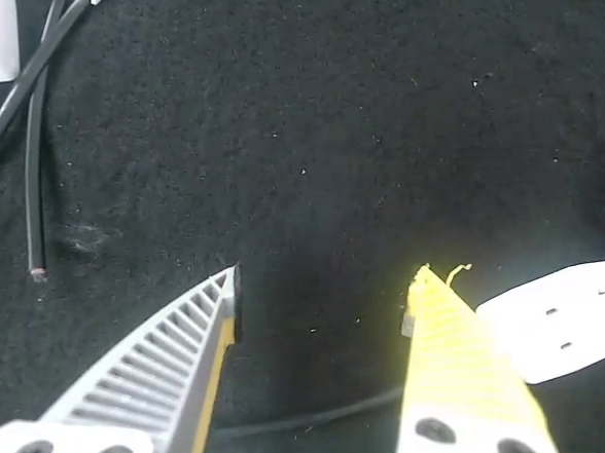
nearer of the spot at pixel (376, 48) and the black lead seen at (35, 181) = black lead seen at (35, 181)
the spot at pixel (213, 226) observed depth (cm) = 16.6
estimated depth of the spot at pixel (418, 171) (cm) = 18.4
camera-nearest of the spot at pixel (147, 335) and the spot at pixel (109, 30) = spot at pixel (147, 335)
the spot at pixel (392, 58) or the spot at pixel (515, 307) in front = spot at pixel (515, 307)
